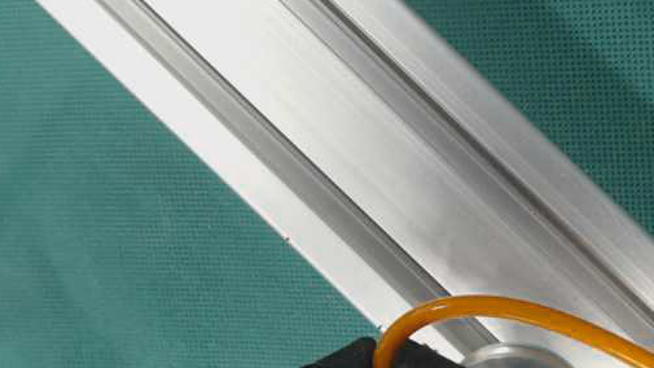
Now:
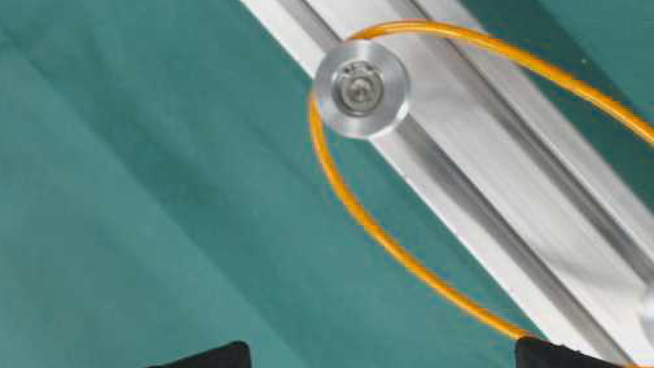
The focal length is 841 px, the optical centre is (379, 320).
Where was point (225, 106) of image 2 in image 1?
[264, 351]
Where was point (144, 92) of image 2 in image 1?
[141, 331]
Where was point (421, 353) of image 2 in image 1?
out of view
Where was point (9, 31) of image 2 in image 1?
out of view
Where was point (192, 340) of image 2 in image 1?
out of view
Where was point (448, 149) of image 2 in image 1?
out of view
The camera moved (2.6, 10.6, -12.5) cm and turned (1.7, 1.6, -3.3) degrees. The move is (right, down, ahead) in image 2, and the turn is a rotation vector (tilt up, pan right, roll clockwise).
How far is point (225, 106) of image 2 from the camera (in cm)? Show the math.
Match in image 1: (264, 351)
Lens distortion: small
Without the rotation = (264, 351) rotated by (-1.7, -1.6, 3.3) degrees = (237, 369)
Disparity in y = 369 - 106 = 263 px
Pixels from centre = 369 - 320 = 49 px
Depth = (focal length · move down - pixels from centre · move ahead) / disparity = (841 · 10.6 - 49 · (-12.5)) / 263 = (8914.6 - (-612.5)) / 263 = 9527.1 / 263 = 36.2 cm
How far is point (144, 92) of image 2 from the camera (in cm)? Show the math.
Match in image 1: (141, 331)
Lens distortion: small
Without the rotation = (141, 331) rotated by (-1.7, -1.6, 3.3) degrees = (114, 342)
Disparity in y = 342 - 92 = 250 px
Pixels from centre = 342 - 320 = 22 px
Depth = (focal length · move down - pixels from centre · move ahead) / disparity = (841 · 10.6 - 22 · (-12.5)) / 250 = (8914.6 - (-275)) / 250 = 9189.6 / 250 = 36.8 cm
